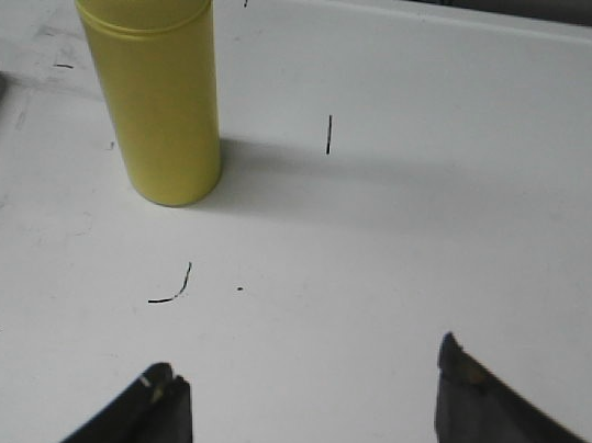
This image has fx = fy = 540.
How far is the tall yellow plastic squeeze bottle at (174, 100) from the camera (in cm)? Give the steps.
Real size: about 5.9 cm
Edge pixels: (107, 104), (216, 98)
Apparent size = sqrt((216 - 107)^2 + (104 - 98)^2) = 109 px
Distance from the camera = focal length * real size / apparent size = 540 * 5.9 / 109 = 29.2 cm
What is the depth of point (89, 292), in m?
0.332
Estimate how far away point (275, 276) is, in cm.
34.9
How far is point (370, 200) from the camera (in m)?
0.386
